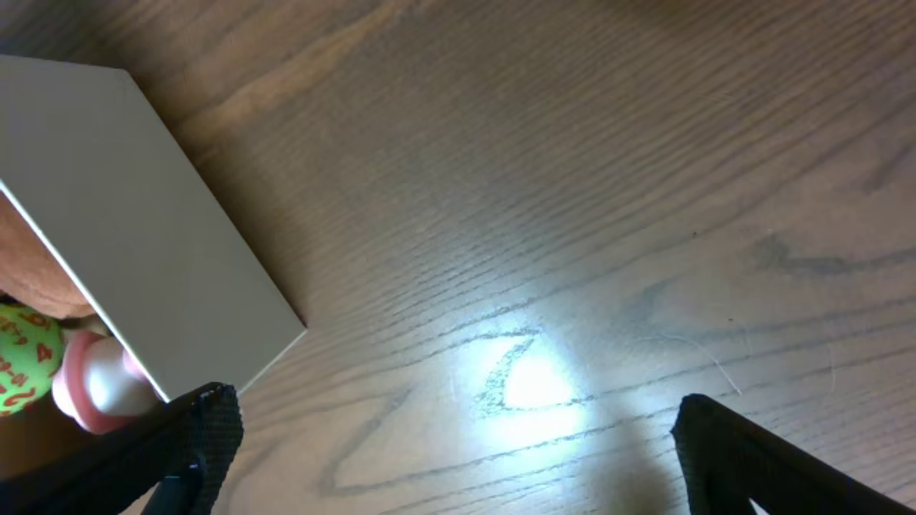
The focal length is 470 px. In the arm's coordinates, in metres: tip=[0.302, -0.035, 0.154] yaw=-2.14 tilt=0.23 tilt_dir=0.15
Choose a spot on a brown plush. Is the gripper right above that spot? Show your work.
Brown plush: at (36, 281)
Where the gripper would land: (502, 242)
Error right in the image ≈ -0.214 m
Error up in the image ≈ -0.011 m
Image right, in the arm's axes = (cos(yaw), sin(yaw)) = (cos(-2.14), sin(-2.14)) = (-0.539, -0.842)
Image up, in the arm's axes = (-sin(yaw), cos(yaw)) = (0.842, -0.539)
Move = error right × image right + error up × image up = -0.214 × (-0.539, -0.842) + (-0.011) × (0.842, -0.539) = (0.106, 0.186) m
New position = tip + move = (0.302, -0.035) + (0.106, 0.186) = (0.408, 0.151) m
Distance to move = √(0.106² + 0.186²) = 0.214 m
Lined up (within 0.02 m)? 0.214 ≥ 0.02, so no
